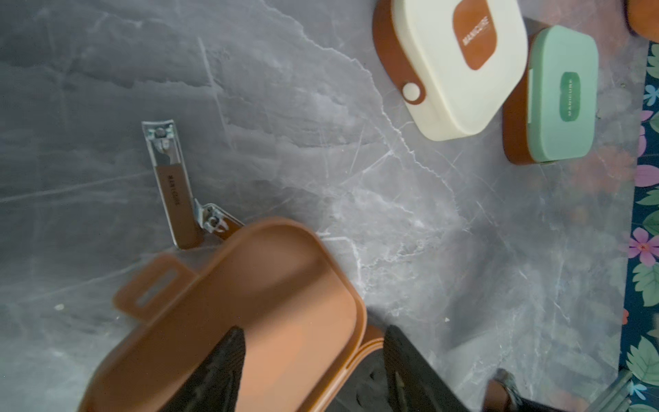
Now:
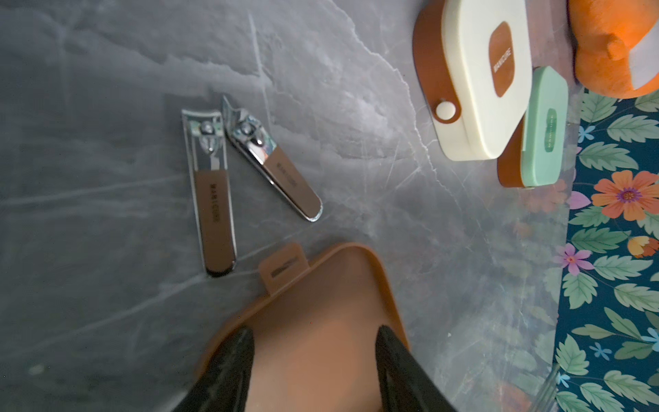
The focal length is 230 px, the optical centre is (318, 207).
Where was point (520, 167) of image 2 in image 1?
[527, 141]
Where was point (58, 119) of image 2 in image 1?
[62, 137]
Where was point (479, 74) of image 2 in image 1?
[440, 50]
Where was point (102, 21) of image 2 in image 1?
[86, 64]
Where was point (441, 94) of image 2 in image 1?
[404, 75]
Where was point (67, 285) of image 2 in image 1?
[75, 251]
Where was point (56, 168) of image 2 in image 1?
[63, 170]
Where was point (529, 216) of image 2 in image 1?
[561, 195]
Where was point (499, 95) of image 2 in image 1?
[475, 67]
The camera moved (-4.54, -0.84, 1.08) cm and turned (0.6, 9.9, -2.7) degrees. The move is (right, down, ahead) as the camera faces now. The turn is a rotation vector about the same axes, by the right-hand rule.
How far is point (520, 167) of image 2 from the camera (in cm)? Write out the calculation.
Same point in image 1: (527, 141)
Lens distortion: small
With the camera's turn undone = (527, 141) rotated by (-0.6, -9.9, 2.7) degrees = (466, 159)
Shift in x = 466 - 520 = -54 px
Pixels from centre = 466 - 318 = 148 px
Depth = (focal length · move right - pixels from centre · move ahead) / shift = (230 · (-4.54) - 148 · 1.08) / (-54) = (-1044.2 - 159.84) / (-54) = -1204.04 / (-54) = 22.3 cm
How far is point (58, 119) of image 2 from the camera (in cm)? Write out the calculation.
Same point in image 1: (62, 137)
Lens distortion: small
With the camera's turn undone = (62, 137) rotated by (-0.6, -9.9, 2.7) degrees = (-43, 106)
Shift in x = -43 - 58 = -101 px
Pixels from centre = -43 - 318 = -361 px
Depth = (focal length · move right - pixels from centre · move ahead) / shift = (230 · (-4.54) - (-361) · 1.08) / (-101) = (-1044.2 - (-389.88)) / (-101) = -654.32 / (-101) = 6.5 cm
